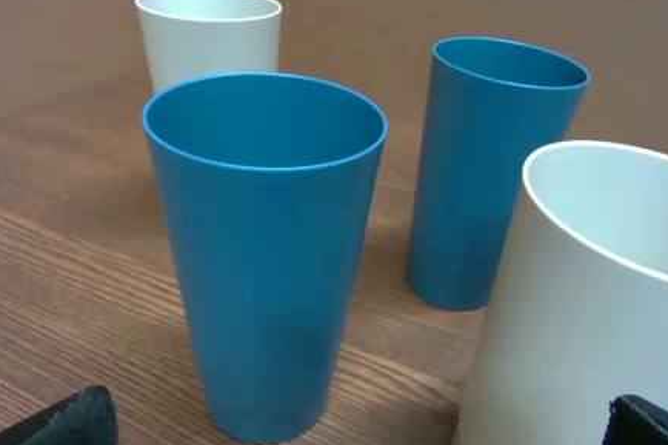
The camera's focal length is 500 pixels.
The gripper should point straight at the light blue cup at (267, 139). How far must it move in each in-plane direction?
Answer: Needs 4.7cm left and 0.9cm up to point at the light blue cup at (267, 139).
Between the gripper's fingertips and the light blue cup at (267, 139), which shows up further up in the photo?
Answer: In the photo, the light blue cup at (267, 139) appears further up.
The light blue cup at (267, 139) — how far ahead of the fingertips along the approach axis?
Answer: The light blue cup at (267, 139) is 16.1cm ahead.
